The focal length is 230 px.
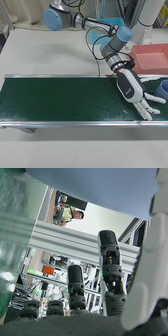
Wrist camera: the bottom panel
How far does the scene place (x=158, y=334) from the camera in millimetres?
94

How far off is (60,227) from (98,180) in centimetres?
34.2

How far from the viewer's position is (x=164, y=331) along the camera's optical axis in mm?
95

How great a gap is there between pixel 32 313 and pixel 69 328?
7.5cm

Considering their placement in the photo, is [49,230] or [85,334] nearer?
[85,334]

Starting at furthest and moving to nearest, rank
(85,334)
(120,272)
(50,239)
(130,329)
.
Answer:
(50,239)
(120,272)
(85,334)
(130,329)

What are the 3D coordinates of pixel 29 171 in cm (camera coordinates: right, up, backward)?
(-4.8, 7.1, -20.0)

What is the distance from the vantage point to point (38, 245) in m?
0.504

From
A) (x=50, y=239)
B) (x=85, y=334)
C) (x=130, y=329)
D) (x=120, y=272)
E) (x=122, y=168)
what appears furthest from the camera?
(x=50, y=239)

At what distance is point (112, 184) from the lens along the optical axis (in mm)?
188

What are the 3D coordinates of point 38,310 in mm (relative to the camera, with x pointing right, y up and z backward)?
(-46, -60, -228)

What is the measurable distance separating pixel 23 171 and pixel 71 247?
1.063ft

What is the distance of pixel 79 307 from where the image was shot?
0.240m

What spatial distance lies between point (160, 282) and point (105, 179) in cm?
11.0

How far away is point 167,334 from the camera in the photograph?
0.095 metres

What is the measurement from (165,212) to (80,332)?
0.261 feet

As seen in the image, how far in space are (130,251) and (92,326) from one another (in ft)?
1.325

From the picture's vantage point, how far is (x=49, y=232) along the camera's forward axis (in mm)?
511

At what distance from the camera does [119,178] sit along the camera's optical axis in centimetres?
18.5

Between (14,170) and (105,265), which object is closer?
(14,170)

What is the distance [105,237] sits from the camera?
239 millimetres

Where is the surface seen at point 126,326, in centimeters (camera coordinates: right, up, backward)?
(1.9, -3.4, -10.6)

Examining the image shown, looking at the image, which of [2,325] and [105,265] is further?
[105,265]
